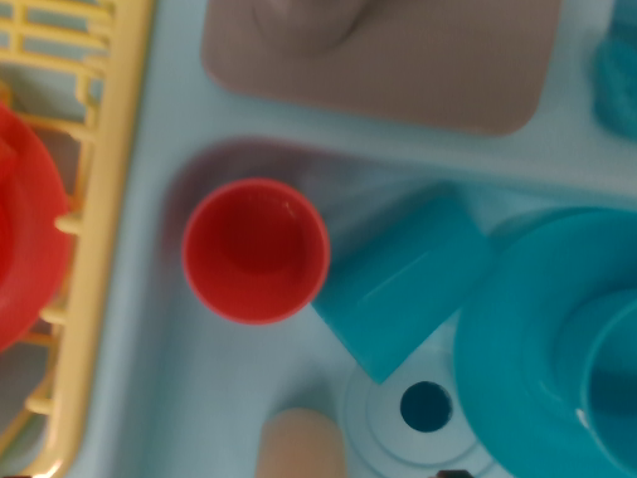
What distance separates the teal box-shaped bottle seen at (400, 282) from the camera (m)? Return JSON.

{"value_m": 0.243}

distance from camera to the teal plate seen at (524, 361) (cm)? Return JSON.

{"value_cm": 26.1}

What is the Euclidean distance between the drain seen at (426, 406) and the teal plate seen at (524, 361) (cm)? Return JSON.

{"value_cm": 3.8}

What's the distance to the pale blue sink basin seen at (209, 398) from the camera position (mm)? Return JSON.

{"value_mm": 275}

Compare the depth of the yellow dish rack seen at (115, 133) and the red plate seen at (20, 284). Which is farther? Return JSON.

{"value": "red plate"}

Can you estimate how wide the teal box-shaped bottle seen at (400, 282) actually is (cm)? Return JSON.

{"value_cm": 3.4}

